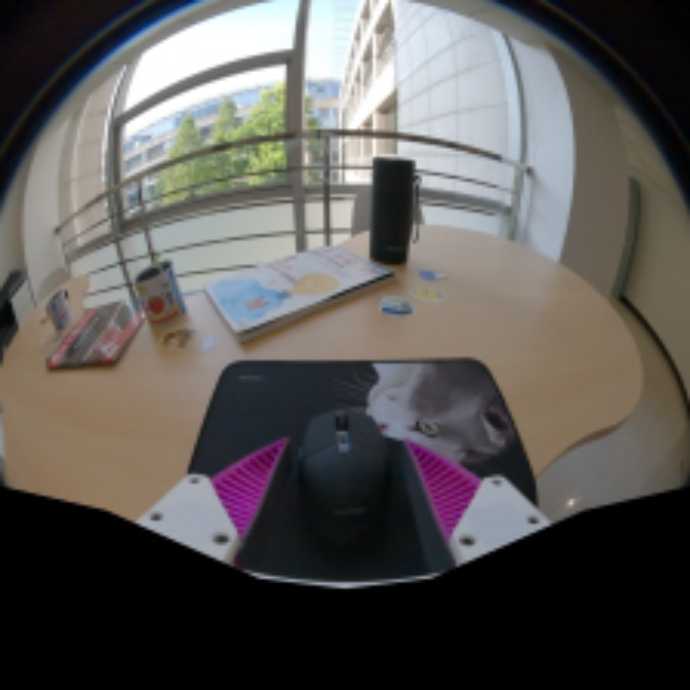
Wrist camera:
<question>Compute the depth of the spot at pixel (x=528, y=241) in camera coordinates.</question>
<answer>1463 mm</answer>
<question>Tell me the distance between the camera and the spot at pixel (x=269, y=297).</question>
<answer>383 mm</answer>
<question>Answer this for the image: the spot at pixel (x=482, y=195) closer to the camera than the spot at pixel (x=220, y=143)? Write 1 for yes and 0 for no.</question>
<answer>0</answer>
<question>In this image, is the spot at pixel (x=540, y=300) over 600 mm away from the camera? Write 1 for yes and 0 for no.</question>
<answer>0</answer>
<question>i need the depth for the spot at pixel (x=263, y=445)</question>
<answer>207 mm</answer>
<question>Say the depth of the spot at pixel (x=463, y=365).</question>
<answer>282 mm</answer>
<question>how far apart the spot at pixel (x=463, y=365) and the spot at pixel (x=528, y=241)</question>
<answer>1807 mm</answer>
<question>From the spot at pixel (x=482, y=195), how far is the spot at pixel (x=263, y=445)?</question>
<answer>1987 mm</answer>
